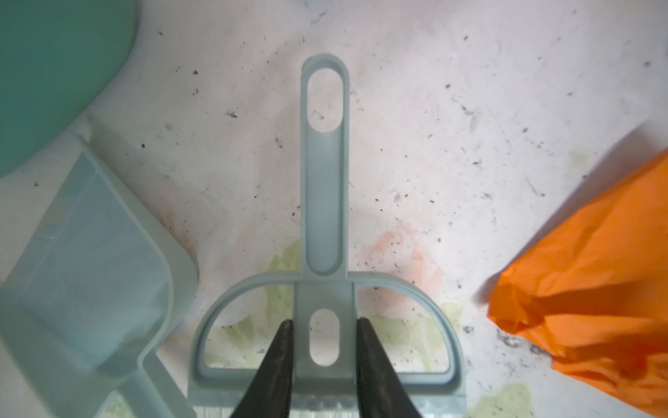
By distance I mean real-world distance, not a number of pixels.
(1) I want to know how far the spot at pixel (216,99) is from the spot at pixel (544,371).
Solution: 22.8 centimeters.
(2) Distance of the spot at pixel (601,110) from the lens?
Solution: 11.4 centimeters.
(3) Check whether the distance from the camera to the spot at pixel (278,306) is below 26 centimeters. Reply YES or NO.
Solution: YES.
